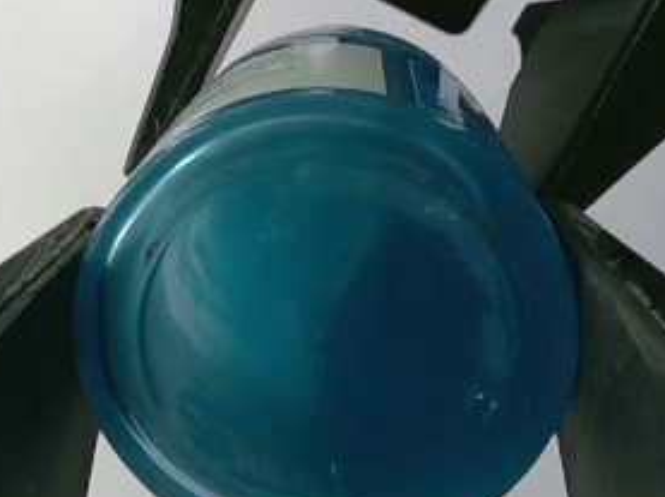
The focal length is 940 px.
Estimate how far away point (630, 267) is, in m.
0.114
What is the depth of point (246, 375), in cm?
12.0
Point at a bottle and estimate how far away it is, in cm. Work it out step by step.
Pixel: (327, 325)
Edges: (159, 143), (507, 491)
Size in pixels = √((507 − 159)² + (491 − 143)²) = 492 px
True size ≈ 6.4 cm
Distance = focal length × true size ÷ size in pixels = 940 × 6.4 ÷ 492 = 12.2 cm
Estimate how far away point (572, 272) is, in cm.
12.1
